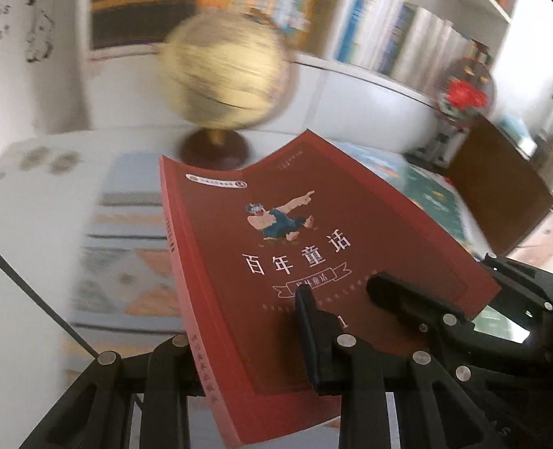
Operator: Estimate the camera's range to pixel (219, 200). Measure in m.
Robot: Around 0.176 meters.
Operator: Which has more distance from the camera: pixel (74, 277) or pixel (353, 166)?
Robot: Pixel (74, 277).
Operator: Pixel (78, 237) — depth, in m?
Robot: Around 0.270 meters.
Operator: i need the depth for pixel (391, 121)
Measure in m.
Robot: Around 0.551 meters.
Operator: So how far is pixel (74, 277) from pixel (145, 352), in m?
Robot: Around 0.136 meters.
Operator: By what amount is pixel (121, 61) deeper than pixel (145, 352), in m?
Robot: Around 0.121 meters.
